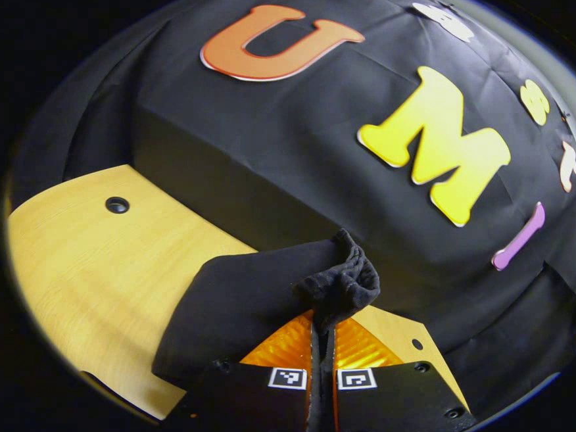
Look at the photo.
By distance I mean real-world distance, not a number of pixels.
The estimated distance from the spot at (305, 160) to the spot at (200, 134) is 20.9 centimetres.
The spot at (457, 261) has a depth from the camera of 38.9 centimetres.
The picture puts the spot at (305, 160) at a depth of 34.8 centimetres.
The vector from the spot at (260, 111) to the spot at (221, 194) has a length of 19.1 centimetres.
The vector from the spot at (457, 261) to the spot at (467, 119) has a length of 39.3 centimetres.
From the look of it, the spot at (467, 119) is 26.3 centimetres from the camera.
